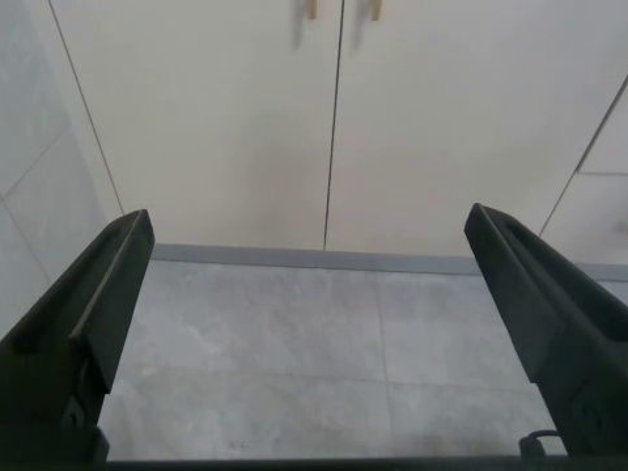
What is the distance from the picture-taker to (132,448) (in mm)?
733

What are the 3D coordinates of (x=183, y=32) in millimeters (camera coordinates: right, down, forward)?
(-190, -297, 613)

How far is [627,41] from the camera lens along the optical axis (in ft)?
2.06

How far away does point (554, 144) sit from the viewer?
0.74m

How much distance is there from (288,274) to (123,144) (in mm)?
470

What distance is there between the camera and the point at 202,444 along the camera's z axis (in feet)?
2.45

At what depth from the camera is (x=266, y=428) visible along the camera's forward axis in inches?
30.51

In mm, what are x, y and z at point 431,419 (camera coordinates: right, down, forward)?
(216, 342, 804)

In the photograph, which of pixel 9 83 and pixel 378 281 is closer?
pixel 9 83

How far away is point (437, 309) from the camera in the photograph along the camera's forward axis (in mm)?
973

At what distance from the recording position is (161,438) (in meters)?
0.75

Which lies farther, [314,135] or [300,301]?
[300,301]

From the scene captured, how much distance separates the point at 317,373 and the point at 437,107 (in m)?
0.54

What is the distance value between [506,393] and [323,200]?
0.51 m

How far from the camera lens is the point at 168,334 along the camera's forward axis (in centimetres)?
89.9

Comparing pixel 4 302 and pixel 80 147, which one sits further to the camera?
pixel 80 147

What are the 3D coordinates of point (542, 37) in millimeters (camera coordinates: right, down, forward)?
(316, -276, 620)

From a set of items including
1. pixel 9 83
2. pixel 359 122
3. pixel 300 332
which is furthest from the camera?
pixel 300 332

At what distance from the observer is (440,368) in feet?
2.87

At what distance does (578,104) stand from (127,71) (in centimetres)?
70.4

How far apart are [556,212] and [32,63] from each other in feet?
3.07

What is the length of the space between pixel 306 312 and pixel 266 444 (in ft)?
0.96

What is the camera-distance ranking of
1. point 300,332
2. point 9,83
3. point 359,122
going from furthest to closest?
point 300,332 > point 359,122 > point 9,83
